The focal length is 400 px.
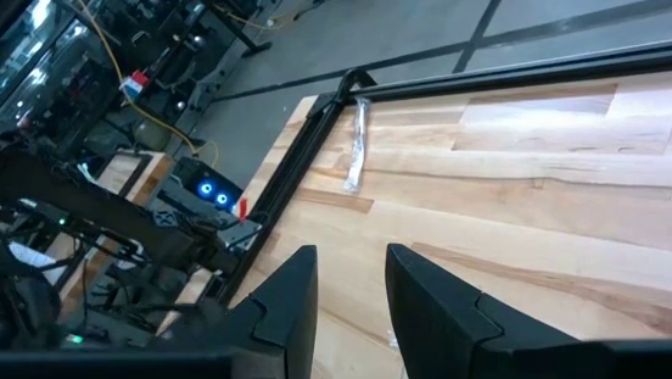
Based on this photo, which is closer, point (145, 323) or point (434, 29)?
point (145, 323)

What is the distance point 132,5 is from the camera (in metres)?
3.78

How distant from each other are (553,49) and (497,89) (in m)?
1.43

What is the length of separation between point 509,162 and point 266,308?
43.7cm

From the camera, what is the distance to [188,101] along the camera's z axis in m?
4.63

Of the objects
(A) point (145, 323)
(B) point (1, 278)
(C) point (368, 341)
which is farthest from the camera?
(A) point (145, 323)

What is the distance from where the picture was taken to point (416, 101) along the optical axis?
2.058 feet

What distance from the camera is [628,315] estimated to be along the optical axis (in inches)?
11.90

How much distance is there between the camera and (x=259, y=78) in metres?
4.15

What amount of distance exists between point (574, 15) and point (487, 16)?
48.8 cm

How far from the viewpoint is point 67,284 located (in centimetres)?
142.9

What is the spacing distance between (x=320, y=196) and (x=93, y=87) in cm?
387.2

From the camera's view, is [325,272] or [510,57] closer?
[325,272]

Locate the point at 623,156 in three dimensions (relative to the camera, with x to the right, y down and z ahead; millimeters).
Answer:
(263, -30, 371)

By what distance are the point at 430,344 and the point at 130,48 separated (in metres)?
4.29

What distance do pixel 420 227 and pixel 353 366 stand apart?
17.8 centimetres

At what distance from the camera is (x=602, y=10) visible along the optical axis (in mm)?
1634

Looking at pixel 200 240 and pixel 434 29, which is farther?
pixel 434 29

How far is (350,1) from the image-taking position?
3.62 metres

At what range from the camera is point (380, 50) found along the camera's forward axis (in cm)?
272.0

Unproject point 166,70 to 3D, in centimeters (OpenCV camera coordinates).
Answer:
(-180.3, -126.5, 415.0)

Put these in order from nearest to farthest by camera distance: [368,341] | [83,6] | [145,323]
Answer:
1. [368,341]
2. [145,323]
3. [83,6]

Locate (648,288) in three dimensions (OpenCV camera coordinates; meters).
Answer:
(0.235, 0.074, 0.304)
